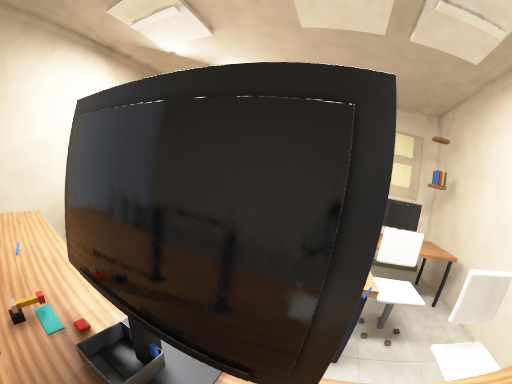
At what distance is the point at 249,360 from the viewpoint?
29.6cm

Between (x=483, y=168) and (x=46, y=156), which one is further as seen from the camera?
(x=46, y=156)

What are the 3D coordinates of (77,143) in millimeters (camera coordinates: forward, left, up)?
(459, 524, 142)

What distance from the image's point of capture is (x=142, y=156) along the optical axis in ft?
1.158

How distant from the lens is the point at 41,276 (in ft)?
1.861

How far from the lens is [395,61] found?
6.304 feet

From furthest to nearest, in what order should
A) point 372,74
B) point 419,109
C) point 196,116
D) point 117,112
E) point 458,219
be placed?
1. point 419,109
2. point 458,219
3. point 117,112
4. point 196,116
5. point 372,74

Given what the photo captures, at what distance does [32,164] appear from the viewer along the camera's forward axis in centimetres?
166.0

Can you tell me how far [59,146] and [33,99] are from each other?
804mm

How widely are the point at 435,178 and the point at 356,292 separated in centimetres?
343.7

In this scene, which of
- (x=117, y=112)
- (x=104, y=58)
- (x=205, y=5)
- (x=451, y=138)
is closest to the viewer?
(x=117, y=112)

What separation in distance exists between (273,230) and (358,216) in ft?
0.369

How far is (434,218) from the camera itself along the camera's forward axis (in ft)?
9.482

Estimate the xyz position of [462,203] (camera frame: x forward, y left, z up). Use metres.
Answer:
(2.063, -3.016, -0.168)

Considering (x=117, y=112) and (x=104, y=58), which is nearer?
(x=117, y=112)

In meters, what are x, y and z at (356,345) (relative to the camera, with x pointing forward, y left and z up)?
(1.399, -0.893, -1.365)

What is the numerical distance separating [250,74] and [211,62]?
3421mm

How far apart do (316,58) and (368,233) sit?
9.795 ft

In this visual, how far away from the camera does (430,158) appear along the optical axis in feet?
9.904

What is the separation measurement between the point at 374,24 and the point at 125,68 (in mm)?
3675

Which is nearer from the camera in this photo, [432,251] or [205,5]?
[205,5]

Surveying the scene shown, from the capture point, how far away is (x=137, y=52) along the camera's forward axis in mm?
2576

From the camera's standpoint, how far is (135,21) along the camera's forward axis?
1.694m
